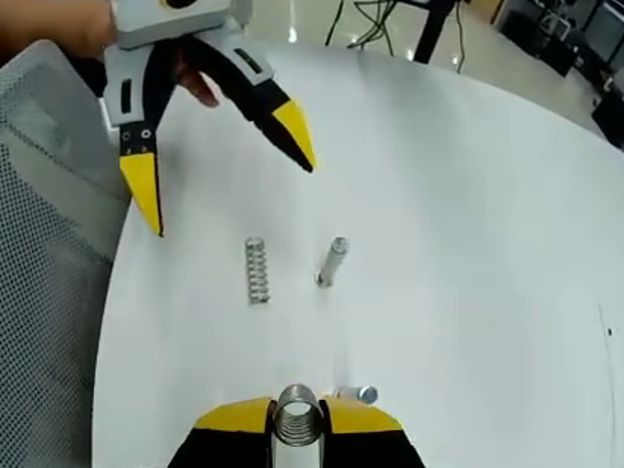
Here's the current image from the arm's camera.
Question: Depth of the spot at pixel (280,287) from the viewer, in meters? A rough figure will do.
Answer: 0.25 m.

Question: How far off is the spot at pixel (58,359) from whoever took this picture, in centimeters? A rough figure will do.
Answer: 19 cm.

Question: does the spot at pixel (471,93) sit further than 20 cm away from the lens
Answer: Yes.

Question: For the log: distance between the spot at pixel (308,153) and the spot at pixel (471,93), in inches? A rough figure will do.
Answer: 18 in.

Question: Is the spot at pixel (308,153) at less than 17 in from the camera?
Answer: Yes.

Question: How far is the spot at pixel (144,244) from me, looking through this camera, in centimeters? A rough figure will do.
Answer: 25 cm.

